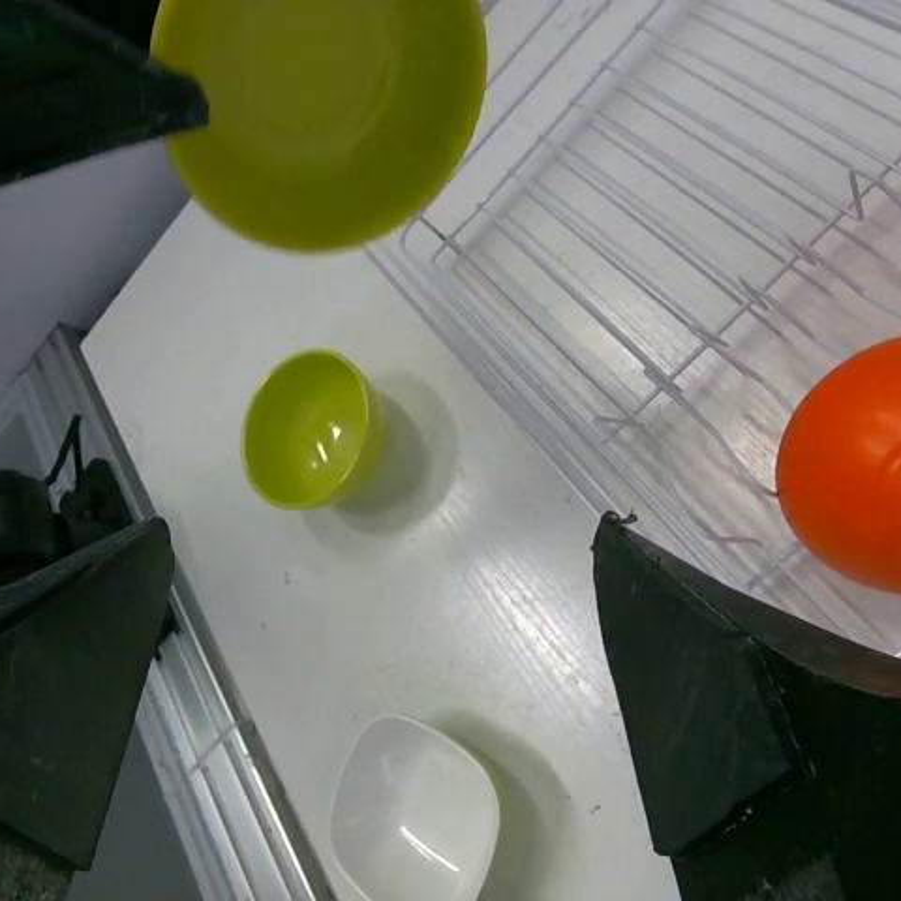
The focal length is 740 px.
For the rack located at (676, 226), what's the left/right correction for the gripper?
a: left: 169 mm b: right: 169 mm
b
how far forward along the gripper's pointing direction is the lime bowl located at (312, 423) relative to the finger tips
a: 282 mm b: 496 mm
a
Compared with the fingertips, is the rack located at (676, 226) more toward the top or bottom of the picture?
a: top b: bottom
a
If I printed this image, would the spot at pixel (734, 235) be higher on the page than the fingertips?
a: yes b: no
a
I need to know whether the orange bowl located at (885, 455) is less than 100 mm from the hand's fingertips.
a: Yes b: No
b
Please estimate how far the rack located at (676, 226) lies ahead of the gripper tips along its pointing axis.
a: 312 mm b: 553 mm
a
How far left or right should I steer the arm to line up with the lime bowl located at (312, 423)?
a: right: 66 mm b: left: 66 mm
b
